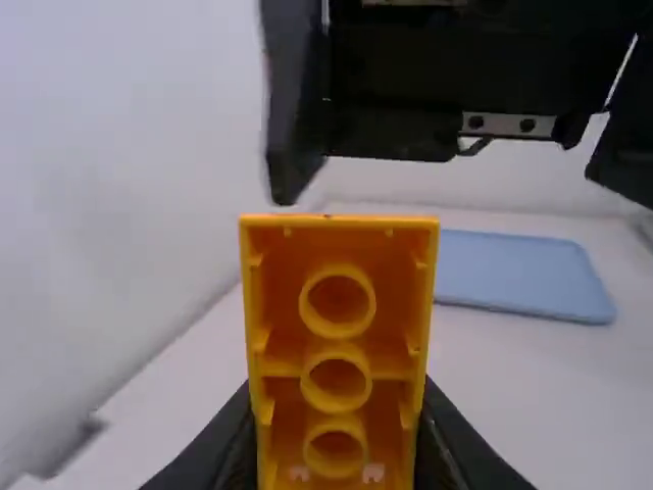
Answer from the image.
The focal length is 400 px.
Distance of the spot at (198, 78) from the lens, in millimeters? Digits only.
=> 549
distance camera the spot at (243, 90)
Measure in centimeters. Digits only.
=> 65.3
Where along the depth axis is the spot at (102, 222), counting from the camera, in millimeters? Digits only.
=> 432
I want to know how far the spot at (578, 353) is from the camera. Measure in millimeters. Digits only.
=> 474
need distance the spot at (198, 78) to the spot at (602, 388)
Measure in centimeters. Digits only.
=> 62.6
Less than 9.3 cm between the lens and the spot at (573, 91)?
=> No.
